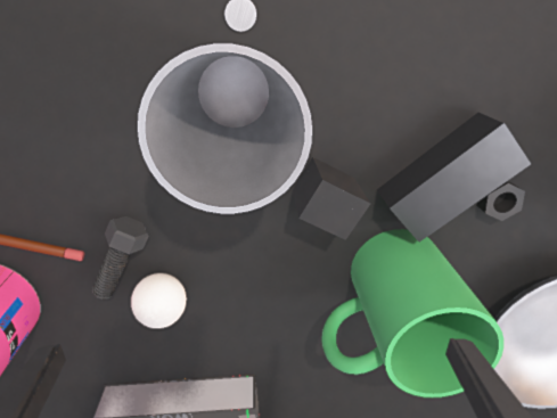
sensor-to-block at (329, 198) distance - 0.255 m
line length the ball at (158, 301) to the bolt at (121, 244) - 0.048 m
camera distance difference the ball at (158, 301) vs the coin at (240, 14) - 0.047 m
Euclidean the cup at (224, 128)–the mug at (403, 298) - 0.155 m
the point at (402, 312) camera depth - 0.249 m
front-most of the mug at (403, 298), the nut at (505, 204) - The mug
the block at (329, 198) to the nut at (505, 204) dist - 0.145 m
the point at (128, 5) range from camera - 0.239 m
